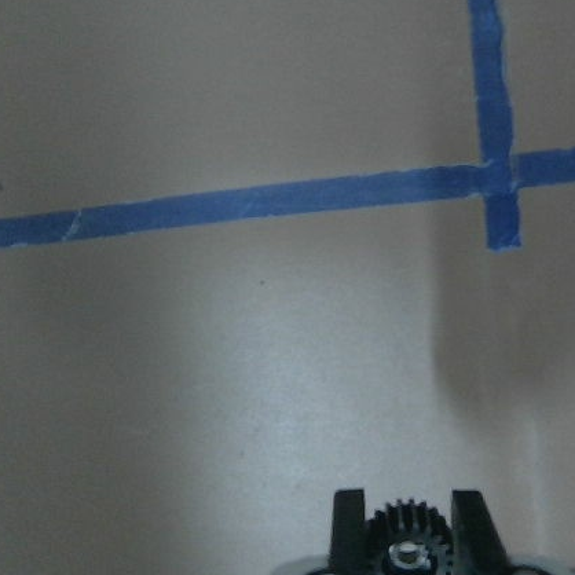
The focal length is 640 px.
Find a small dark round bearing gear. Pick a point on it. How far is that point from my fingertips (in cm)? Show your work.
Where the fingertips would meet: at (407, 530), depth ≈ 16.0 cm
Small dark round bearing gear: at (407, 534), depth ≈ 14.2 cm
Ahead = object depth - fingertip depth = 14.2 - 16.0 = -1.8 cm
Right of the fingertips ≈ -0.1 cm
Down from the fingertips ≈ -0.6 cm
Distance = √(ahead² + right² + down²) = √((-1.8)² + (-0.1)² + (-0.6)²) = 1.9 cm
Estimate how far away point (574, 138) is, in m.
0.183
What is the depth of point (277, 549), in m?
0.222
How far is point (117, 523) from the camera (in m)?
0.232
